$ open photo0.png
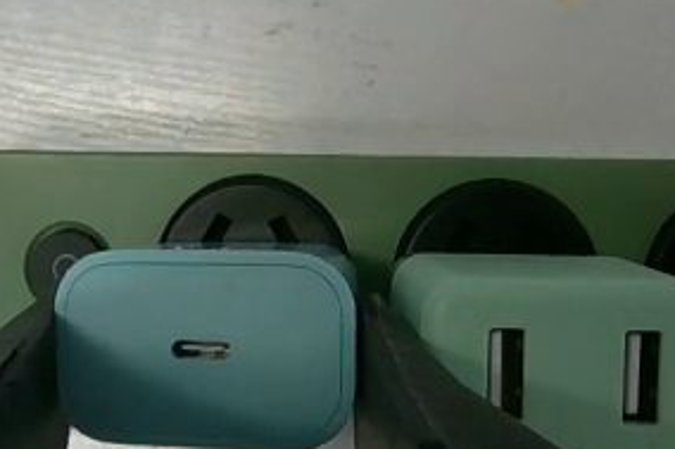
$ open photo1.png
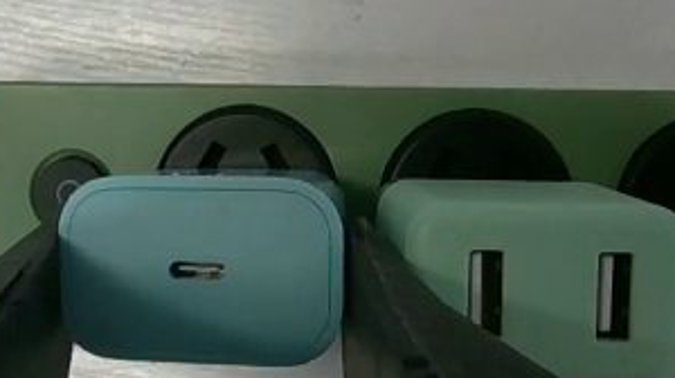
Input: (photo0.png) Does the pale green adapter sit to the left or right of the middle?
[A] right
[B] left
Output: [A]
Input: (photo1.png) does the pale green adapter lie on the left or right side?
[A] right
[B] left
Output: [A]
